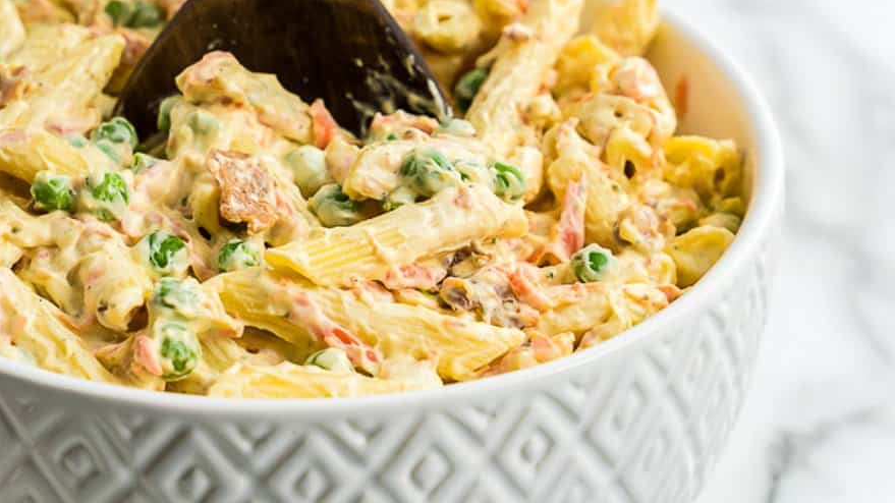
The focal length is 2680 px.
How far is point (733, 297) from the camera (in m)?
0.584
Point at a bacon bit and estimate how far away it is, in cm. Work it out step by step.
Pixel: (243, 189)
Edge pixels: (218, 150), (270, 228)
Size in pixels = sqrt((270 - 218)**2 + (228 - 150)**2) = 94 px
Actual size ~ 2.1 cm
Depth = focal length * actual size / size in pixels = 2680 * 2.1 / 94 = 59.9 cm
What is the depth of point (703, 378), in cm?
58.1
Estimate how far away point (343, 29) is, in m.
0.661
